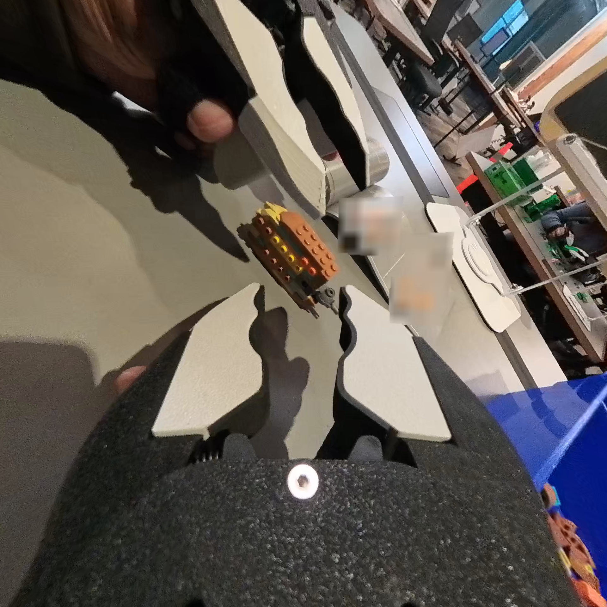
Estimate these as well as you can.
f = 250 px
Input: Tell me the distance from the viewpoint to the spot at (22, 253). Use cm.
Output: 12 centimeters from the camera.
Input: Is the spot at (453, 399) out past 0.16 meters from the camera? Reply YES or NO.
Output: NO
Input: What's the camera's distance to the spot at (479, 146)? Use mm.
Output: Roughly 3292 millimeters.
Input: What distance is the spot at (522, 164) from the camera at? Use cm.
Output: 150 centimeters or so.
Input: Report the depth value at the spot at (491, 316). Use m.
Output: Looks like 0.38 meters.
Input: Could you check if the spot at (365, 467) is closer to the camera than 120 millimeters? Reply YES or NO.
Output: YES
